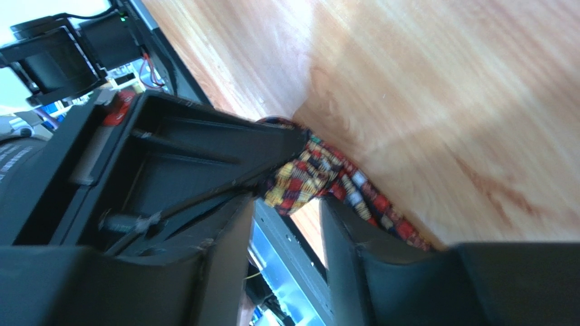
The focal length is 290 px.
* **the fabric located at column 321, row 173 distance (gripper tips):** 0.023 m
